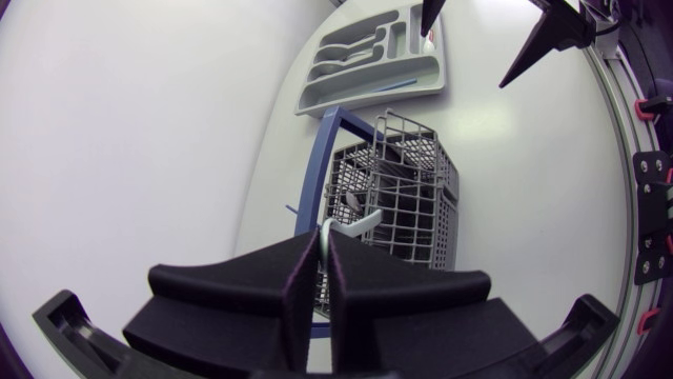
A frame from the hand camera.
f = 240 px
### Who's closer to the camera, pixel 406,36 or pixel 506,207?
pixel 506,207

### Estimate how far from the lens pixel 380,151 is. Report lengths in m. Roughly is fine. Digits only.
0.23

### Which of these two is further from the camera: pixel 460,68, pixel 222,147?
pixel 222,147

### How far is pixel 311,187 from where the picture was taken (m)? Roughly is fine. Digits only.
0.19

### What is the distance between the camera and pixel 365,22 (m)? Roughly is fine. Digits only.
0.54

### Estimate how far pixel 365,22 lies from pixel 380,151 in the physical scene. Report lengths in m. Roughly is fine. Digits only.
0.48

